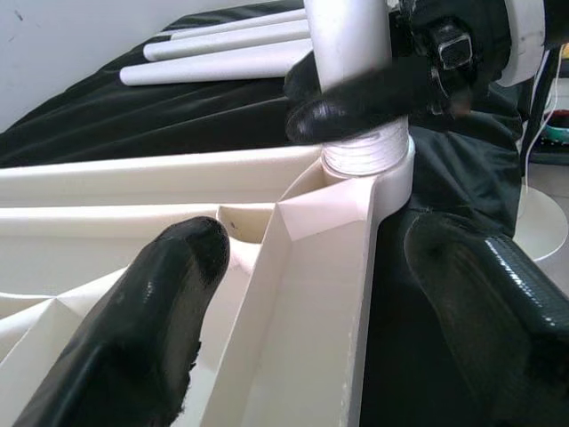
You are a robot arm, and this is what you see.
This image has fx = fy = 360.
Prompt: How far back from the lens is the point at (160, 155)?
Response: Maybe 399 mm.

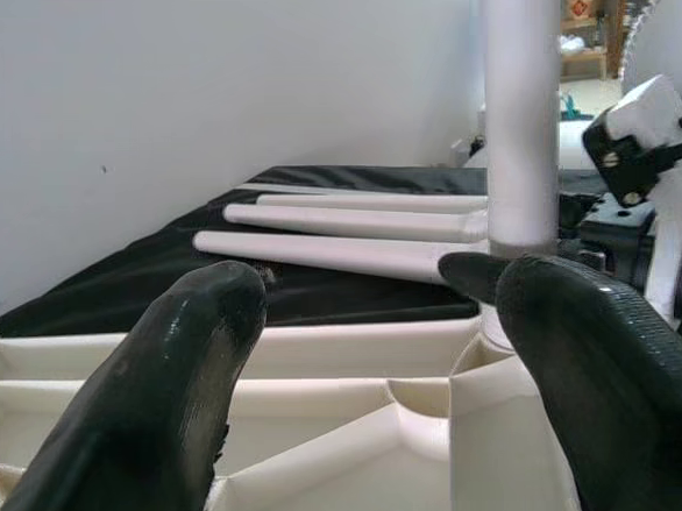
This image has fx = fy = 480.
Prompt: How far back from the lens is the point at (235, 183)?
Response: Maybe 811 mm.

